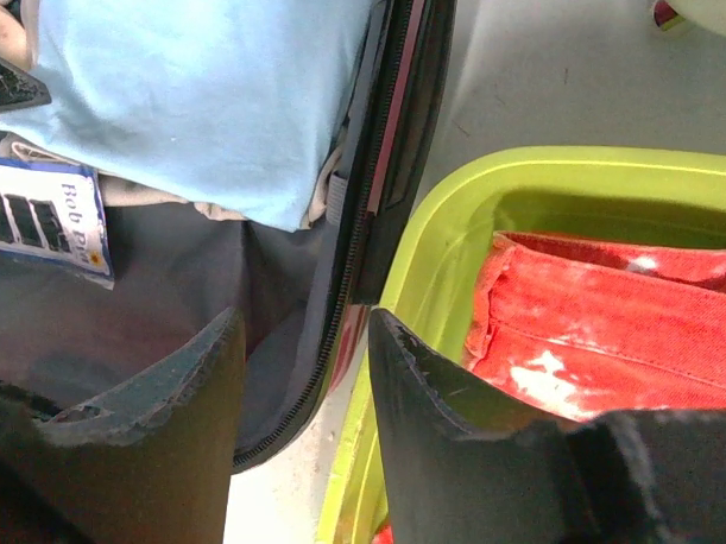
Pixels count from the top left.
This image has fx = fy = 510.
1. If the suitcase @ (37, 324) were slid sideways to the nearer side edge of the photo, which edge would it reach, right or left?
Left
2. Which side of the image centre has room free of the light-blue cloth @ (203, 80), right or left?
Right
